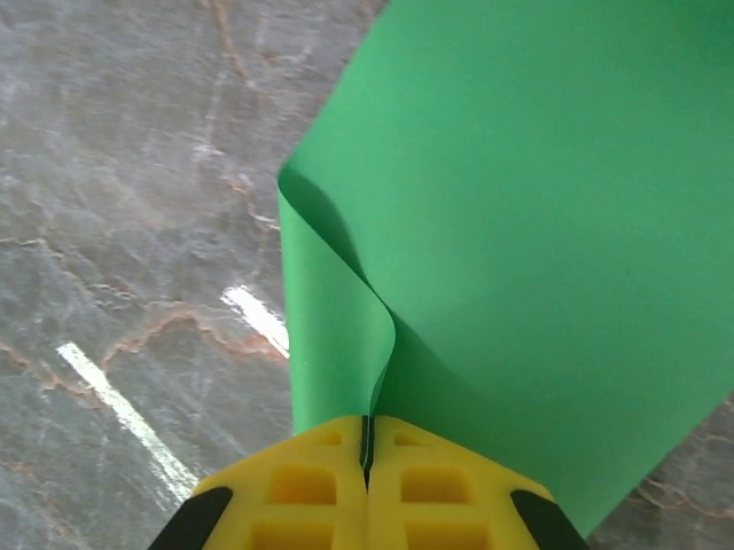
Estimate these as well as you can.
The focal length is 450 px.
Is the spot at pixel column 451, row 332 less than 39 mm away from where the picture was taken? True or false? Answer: false
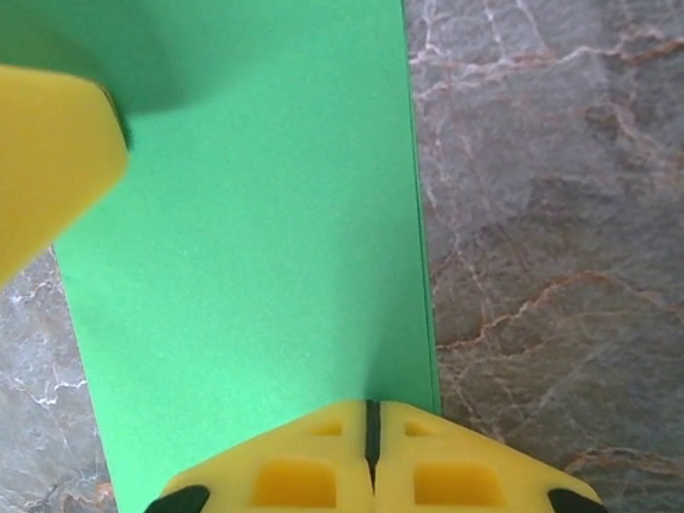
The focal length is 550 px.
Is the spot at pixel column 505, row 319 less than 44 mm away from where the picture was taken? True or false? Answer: false
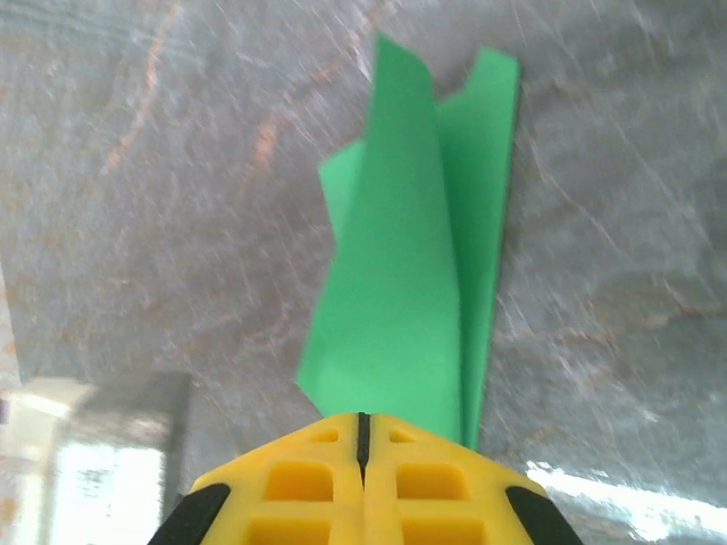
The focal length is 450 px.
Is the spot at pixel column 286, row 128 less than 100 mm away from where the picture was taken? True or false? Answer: false
